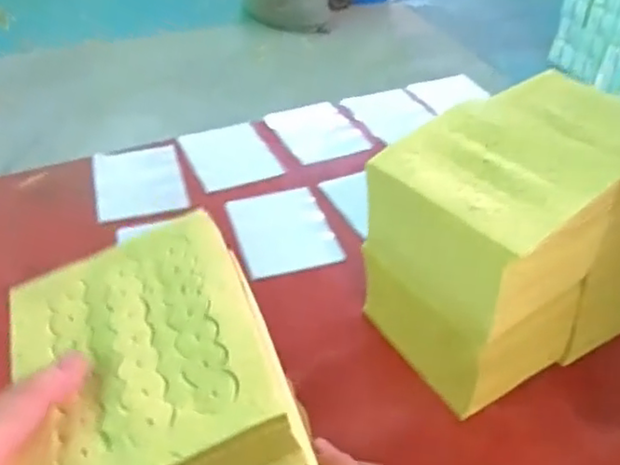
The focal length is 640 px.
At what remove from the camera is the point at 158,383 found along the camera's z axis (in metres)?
0.30

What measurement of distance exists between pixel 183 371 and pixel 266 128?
683 mm

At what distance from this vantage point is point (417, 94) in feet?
3.39

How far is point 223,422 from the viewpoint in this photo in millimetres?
278

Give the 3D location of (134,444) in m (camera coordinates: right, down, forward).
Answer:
(-0.077, 0.094, 0.282)

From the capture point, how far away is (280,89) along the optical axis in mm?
2734

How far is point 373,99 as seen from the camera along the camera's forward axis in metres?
1.01

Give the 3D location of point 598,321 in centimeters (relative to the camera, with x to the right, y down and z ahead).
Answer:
(27.3, 8.5, 59.3)

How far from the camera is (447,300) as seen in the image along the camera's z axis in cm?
51.2

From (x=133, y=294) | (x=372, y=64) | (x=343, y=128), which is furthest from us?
(x=372, y=64)

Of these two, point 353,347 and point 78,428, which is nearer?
point 78,428

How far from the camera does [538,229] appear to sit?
440mm

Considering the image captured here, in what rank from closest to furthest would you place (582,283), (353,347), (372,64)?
(582,283) → (353,347) → (372,64)

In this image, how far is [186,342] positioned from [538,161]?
322mm

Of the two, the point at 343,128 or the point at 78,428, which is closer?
the point at 78,428

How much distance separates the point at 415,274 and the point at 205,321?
0.26 m

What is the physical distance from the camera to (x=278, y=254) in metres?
0.73

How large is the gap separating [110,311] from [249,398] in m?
0.11

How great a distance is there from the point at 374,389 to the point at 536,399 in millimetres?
149

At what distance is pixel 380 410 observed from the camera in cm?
54.2

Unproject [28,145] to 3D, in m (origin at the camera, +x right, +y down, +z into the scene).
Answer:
(-0.992, -0.304, 2.313)

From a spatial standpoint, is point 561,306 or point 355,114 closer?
point 561,306

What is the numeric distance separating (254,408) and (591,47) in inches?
108.95
